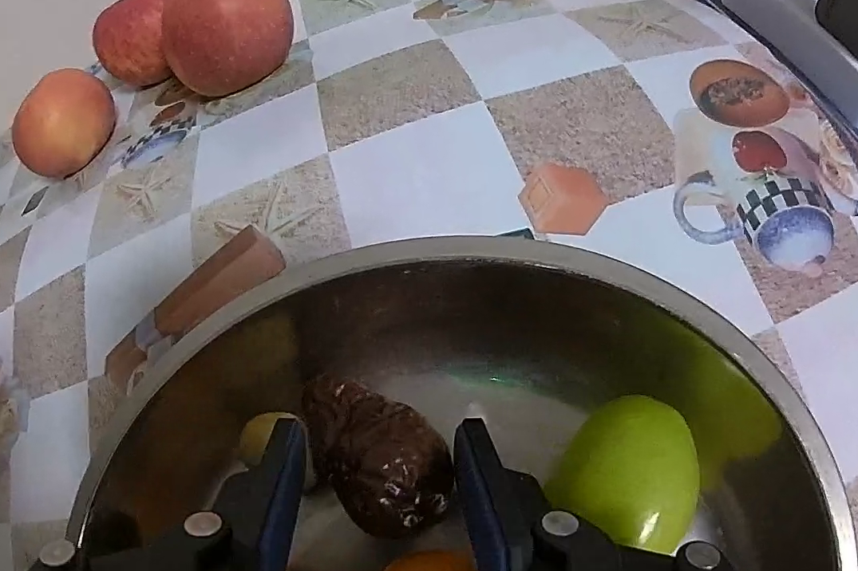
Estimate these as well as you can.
- If columns are counted from the image's left edge, is the brown scaly fruit at 378,466's column number minus the green apple's negative or positive?
- Negative
- If you cut the photo in half but wanted to keep the green apple, which half would you keep, left or right?
- Right
